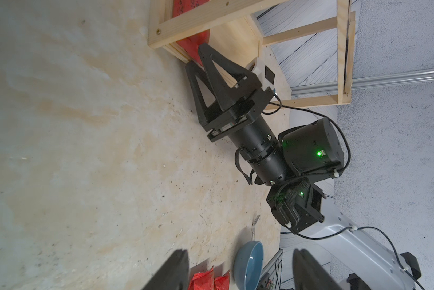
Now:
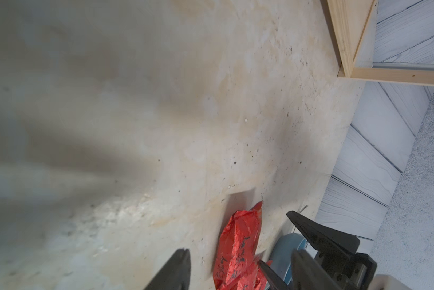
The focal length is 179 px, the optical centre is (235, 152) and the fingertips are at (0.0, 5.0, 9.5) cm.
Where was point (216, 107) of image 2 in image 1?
[135, 164]
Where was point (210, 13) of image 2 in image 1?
[116, 117]
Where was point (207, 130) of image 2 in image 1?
[131, 180]
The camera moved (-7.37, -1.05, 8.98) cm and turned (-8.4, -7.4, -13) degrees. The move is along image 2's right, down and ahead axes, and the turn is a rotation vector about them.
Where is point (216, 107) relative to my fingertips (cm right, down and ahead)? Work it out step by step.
Match in image 1: (135, 164)
Lens distortion: small
Without the rotation = (135, 164) rotated by (8.4, 7.4, 13) degrees = (165, 119)
Parallax in x = 165 - 216 = -51 px
Pixels from centre = 165 - 235 = -70 px
Depth = (focal length · move right - pixels from centre · move ahead) / parallax = (179 · (-7.37) - (-70) · 8.98) / (-51) = (-1319.23 - (-628.6)) / (-51) = -690.63 / (-51) = 13.5 cm
Right of the camera ≈ -1.4 cm
Down from the camera ≈ -3.1 cm
Offset = (right, down, depth) - fingertips = (-1.4, -3.1, 13.5) - (0.0, 5.0, 9.5) = (-1.4, -8.1, 4.0) cm
Between the fingers? no
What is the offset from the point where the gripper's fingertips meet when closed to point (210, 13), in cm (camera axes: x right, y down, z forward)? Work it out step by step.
Match in image 1: (116, 117)
Lens distortion: small, but non-square pixels can throw off triangulation
Estimated depth ≈ 10.8 cm
Right of the camera ≈ -1.5 cm
Down from the camera ≈ -7.8 cm
Offset = (right, down, depth) - fingertips = (-1.5, -7.8, 10.8) - (0.0, 5.0, 9.5) = (-1.5, -12.8, 1.3) cm
Between the fingers? no
